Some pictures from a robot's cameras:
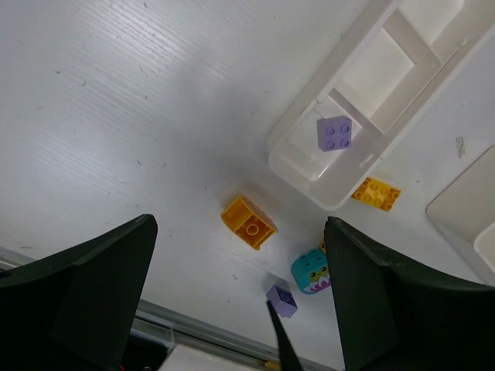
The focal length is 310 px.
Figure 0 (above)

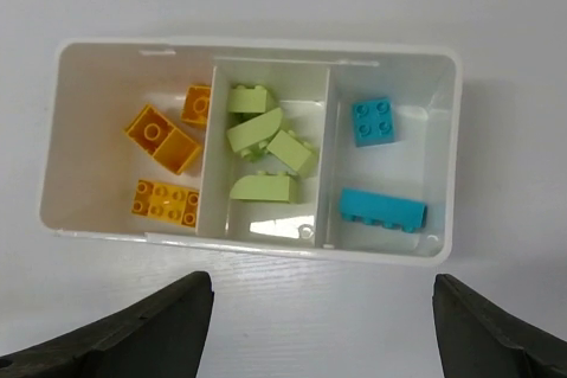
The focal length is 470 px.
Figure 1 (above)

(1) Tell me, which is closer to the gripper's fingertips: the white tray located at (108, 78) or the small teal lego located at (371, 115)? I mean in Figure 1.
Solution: small teal lego
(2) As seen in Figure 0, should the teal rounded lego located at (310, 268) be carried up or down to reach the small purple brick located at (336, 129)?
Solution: up
